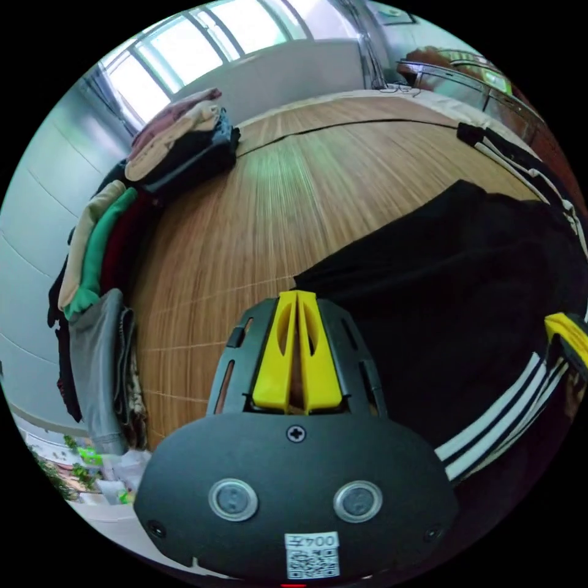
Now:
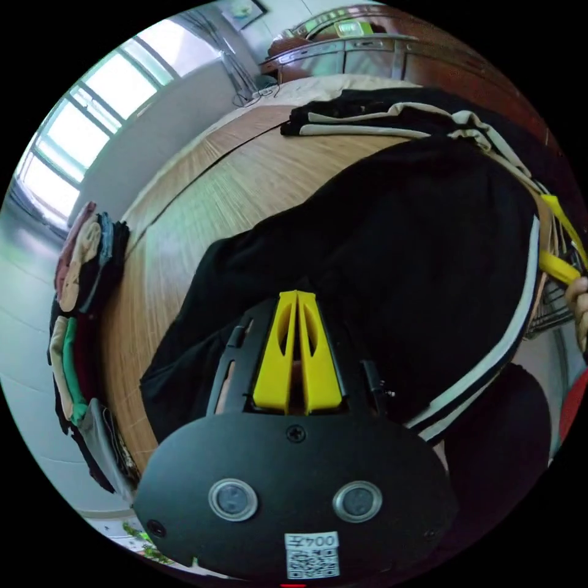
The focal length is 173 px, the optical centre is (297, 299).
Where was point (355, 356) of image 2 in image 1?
on the gripper
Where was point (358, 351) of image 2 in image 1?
on the gripper
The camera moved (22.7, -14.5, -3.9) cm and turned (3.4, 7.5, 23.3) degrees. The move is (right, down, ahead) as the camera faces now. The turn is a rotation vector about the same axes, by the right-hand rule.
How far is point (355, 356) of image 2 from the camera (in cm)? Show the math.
Match in image 1: it moves with the camera, so can't triangulate
Depth by eye ≈ 7.8 cm
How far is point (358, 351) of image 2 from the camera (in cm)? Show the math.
Match in image 1: it moves with the camera, so can't triangulate
Depth by eye ≈ 8.1 cm
